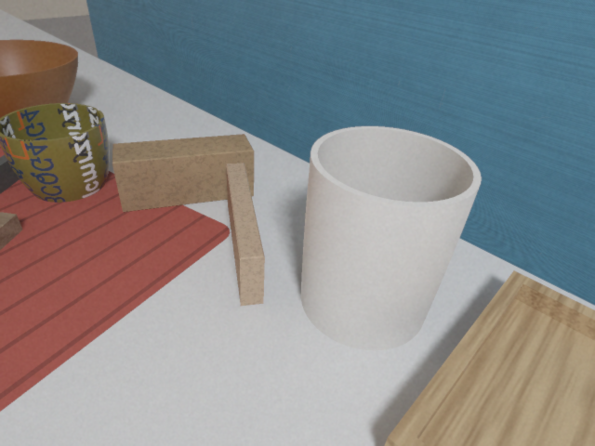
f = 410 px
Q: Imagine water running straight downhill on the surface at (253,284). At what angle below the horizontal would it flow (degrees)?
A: 90°
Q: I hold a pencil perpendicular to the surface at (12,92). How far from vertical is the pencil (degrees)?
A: 70°
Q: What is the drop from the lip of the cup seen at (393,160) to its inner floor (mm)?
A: 93 millimetres
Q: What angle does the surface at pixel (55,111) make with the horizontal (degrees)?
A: 89°
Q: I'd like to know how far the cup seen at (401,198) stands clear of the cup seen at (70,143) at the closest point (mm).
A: 176 millimetres
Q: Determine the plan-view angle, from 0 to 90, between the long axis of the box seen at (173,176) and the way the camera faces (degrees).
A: 68°
